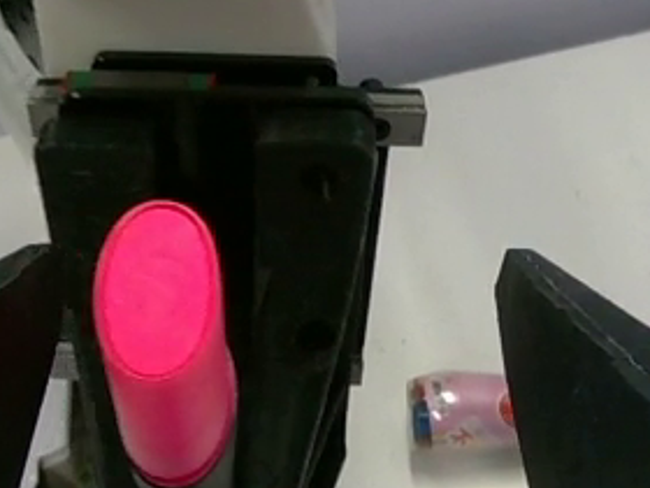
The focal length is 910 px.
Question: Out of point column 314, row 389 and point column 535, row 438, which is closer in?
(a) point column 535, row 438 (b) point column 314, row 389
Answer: a

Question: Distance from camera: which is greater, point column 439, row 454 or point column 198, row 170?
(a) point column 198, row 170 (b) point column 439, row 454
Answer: b

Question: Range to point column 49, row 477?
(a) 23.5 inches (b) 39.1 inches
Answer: a

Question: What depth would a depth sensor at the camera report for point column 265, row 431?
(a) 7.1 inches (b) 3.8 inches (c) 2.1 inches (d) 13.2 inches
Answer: a

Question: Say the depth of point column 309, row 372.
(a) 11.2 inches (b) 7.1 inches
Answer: b

